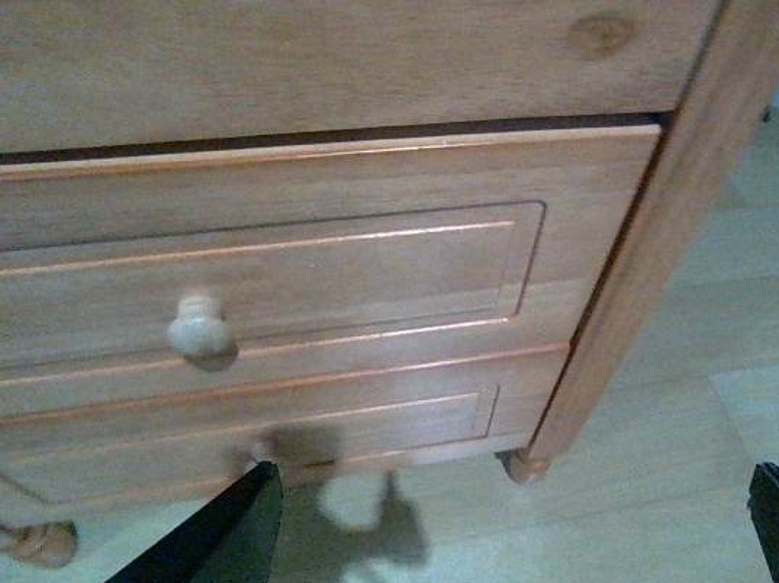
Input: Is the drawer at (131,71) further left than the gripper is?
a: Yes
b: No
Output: a: Yes
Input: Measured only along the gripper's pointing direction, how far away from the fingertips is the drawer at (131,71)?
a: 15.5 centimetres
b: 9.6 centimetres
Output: b: 9.6 centimetres
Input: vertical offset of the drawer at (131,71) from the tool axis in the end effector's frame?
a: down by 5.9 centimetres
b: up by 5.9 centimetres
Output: b: up by 5.9 centimetres
